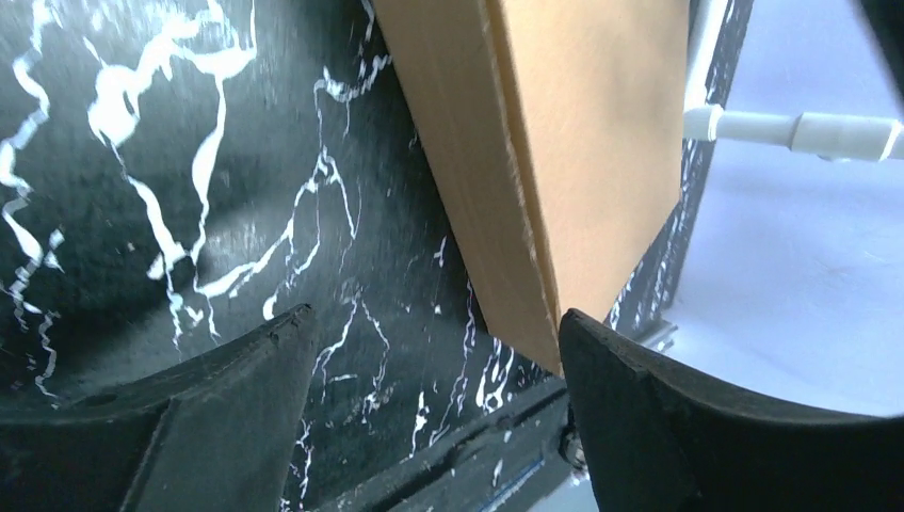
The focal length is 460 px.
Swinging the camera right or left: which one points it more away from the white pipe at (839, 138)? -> left
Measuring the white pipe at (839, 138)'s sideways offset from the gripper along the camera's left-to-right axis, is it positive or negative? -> positive
